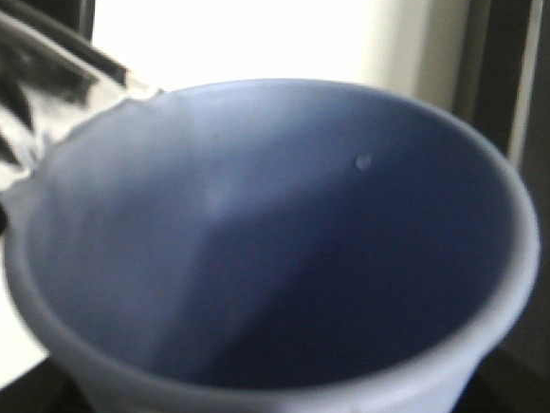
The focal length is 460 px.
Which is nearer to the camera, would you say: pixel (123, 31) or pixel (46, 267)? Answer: pixel (46, 267)
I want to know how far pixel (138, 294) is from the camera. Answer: about 9.7 centimetres
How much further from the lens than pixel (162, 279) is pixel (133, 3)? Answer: about 24.4 centimetres
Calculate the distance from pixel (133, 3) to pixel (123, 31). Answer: about 2.3 centimetres
